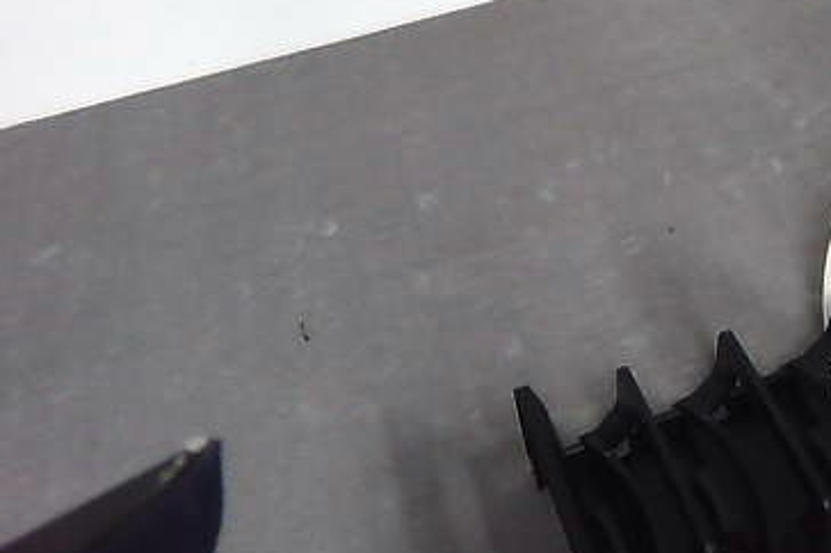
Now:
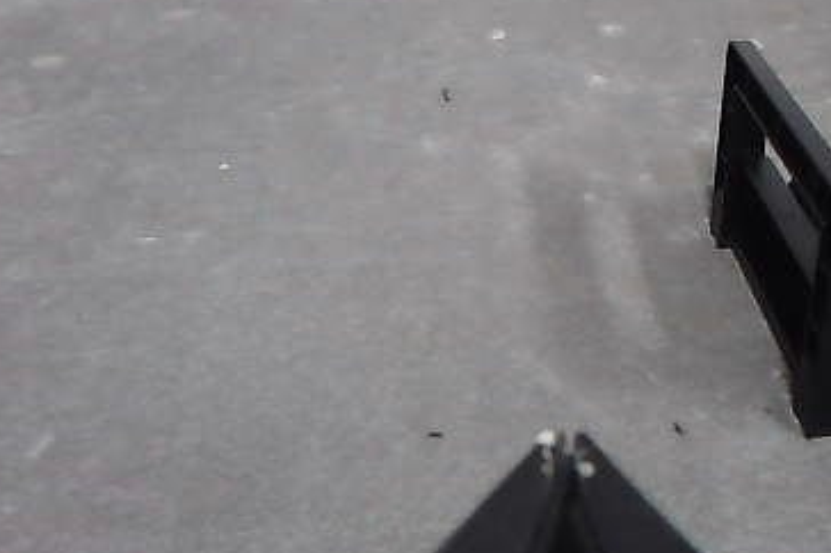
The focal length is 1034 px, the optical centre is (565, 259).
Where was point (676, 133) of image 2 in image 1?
[494, 349]
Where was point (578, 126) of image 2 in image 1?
[417, 354]
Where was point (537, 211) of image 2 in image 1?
[402, 476]
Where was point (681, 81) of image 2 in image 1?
[491, 268]
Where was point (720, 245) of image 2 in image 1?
[539, 490]
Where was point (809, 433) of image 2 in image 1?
out of view
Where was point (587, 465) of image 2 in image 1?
on the gripper
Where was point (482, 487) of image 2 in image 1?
out of view
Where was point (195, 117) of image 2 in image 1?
[107, 412]
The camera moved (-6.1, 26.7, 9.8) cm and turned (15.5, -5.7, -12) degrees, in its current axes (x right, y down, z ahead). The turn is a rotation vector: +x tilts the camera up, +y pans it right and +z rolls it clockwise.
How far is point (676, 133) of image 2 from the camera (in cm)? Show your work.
Same point in image 1: (494, 349)
Lens distortion: small
With the camera's turn undone = (494, 349) rotated by (-15.5, 5.7, 12) degrees = (547, 635)
Parallax in y = 635 - 133 = 502 px
Pixels from centre = 635 - 259 = 376 px
Depth = (focal length · move down - pixels from centre · move ahead) / parallax = (1034 · 26.7 - 376 · 9.8) / 502 = (27607.8 - 3684.8) / 502 = 23923 / 502 = 47.7 cm
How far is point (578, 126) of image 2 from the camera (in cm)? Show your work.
Same point in image 1: (417, 354)
Lens distortion: small
With the camera's turn undone = (417, 354) rotated by (-15.5, 5.7, 12) degrees = (467, 621)
Parallax in y = 621 - 126 = 495 px
Pixels from centre = 621 - 259 = 362 px
Depth = (focal length · move down - pixels from centre · move ahead) / parallax = (1034 · 26.7 - 362 · 9.8) / 495 = (27607.8 - 3547.6) / 495 = 24060.2 / 495 = 48.6 cm
